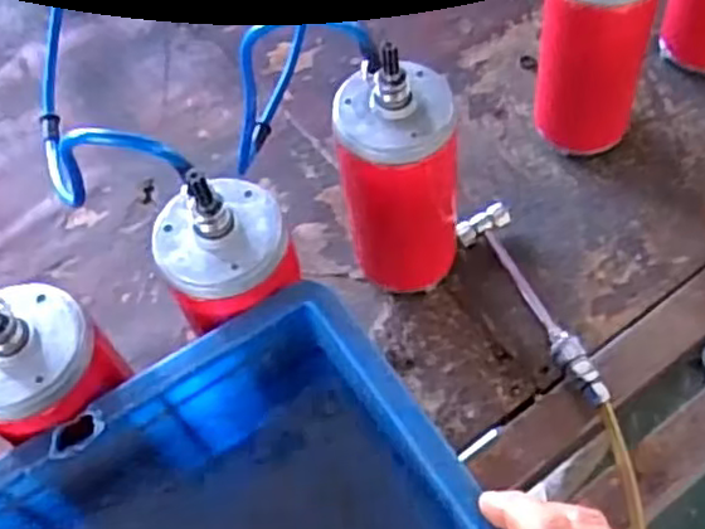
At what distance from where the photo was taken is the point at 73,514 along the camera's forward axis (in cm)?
48.6

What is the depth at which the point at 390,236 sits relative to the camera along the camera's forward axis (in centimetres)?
56.8

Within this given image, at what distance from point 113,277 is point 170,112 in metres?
0.16

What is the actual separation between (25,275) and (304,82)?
0.28 m

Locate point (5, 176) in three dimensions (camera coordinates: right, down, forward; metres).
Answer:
(-0.292, -0.074, 0.720)

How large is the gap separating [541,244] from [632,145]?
126mm

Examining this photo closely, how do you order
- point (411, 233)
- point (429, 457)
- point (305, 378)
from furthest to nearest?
point (411, 233), point (305, 378), point (429, 457)

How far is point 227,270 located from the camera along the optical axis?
452mm

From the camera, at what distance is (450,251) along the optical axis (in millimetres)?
609

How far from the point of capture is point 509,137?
692mm

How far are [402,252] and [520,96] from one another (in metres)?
0.21

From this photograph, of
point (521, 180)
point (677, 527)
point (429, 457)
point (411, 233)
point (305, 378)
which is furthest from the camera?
point (677, 527)

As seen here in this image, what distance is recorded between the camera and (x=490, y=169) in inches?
26.59

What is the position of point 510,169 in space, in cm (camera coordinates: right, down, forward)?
(12.8, -7.7, 67.4)

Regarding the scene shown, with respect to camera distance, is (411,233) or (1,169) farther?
(1,169)

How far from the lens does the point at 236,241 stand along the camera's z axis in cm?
45.8

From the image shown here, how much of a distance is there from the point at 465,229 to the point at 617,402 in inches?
6.59

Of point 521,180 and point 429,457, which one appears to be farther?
point 521,180

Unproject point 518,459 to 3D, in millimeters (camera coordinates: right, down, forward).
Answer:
(110, 129, 553)

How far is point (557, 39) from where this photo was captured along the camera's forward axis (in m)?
0.58

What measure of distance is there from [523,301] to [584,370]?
74 mm

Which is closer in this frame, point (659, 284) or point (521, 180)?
point (659, 284)

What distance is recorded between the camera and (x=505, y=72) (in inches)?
28.67
